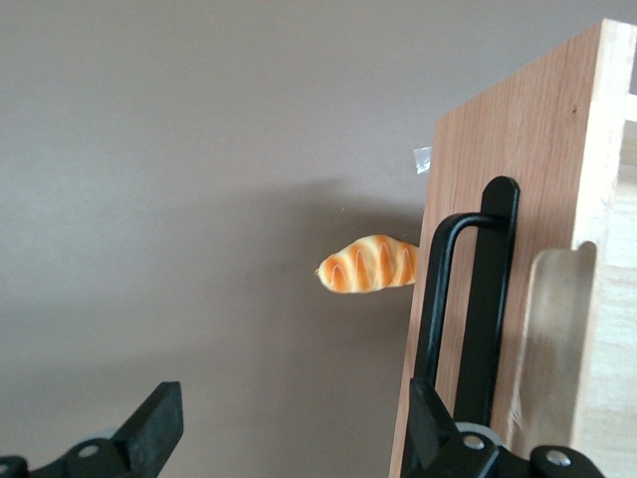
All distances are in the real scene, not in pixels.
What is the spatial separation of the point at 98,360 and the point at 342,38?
17.77 inches

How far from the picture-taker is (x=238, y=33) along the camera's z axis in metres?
0.425

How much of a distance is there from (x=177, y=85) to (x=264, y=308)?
0.262 meters

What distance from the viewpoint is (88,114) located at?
15.81 inches

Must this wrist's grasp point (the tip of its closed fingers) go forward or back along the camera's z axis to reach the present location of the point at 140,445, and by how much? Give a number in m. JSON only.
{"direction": "back", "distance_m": 0.049}

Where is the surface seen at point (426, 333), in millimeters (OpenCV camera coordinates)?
(53, 44, 193)

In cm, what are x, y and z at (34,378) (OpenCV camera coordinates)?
(-30.1, 14.1, 40.3)

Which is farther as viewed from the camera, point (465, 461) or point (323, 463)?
point (323, 463)

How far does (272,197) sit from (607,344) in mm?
334

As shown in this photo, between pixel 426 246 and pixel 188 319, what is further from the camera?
pixel 188 319

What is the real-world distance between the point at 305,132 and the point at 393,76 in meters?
0.128

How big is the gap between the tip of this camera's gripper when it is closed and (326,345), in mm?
298

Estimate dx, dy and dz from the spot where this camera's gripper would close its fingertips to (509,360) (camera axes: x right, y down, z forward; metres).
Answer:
(0.101, 0.003, 0.018)

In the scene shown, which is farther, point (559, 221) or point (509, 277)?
point (509, 277)

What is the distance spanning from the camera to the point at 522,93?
7.56 inches

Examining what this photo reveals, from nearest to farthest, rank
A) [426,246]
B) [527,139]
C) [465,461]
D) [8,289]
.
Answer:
[465,461] < [527,139] < [426,246] < [8,289]

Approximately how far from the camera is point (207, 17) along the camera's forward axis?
419 millimetres

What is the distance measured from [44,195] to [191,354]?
0.226m

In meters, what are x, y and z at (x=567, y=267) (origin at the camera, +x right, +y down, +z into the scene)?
(0.105, 0.010, 0.164)

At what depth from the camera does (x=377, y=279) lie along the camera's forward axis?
1.401 feet

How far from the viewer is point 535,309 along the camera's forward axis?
6.77 inches

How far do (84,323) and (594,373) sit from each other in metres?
0.473

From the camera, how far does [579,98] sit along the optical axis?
15.8 centimetres

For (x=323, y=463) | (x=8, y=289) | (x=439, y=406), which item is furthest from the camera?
(x=323, y=463)

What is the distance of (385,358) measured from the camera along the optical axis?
467mm

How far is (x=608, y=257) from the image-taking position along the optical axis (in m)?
0.283

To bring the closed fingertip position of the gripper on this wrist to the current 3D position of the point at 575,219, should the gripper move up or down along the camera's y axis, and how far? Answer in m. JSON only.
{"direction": "up", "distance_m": 0.062}
